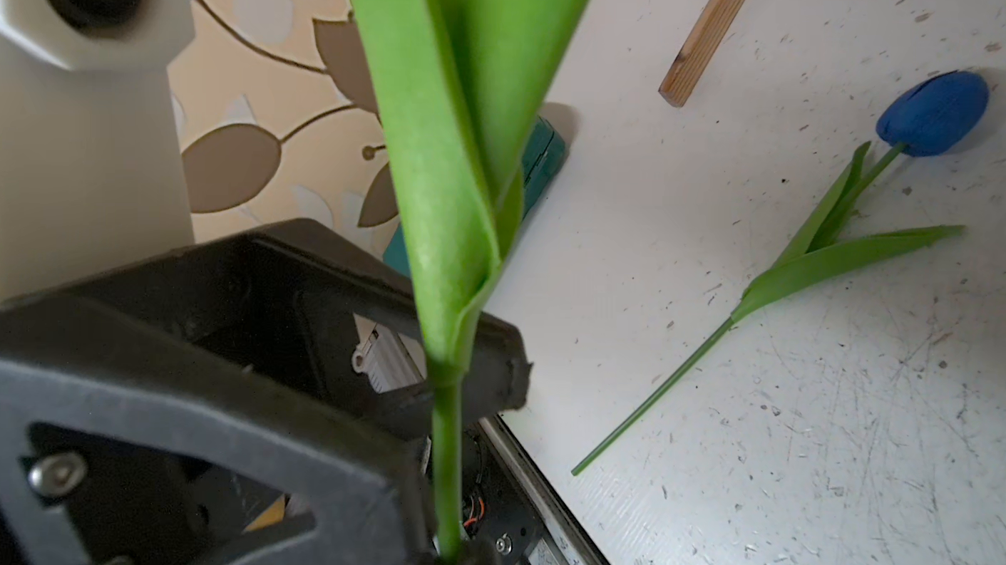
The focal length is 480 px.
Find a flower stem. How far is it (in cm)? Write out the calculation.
Position in the image: (726, 324)
Edge pixels: (573, 475), (732, 320)
Apparent span = √((732 - 573)² + (475 - 320)²) = 222 px
Real span ≈ 15.6 cm
Depth = focal length × real span / apparent span = 480 × 15.6 / 222 = 33.7 cm
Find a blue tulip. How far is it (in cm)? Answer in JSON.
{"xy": [935, 113], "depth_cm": 24.3}
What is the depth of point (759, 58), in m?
0.36
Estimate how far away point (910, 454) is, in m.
0.23
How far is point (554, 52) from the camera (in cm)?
6.6
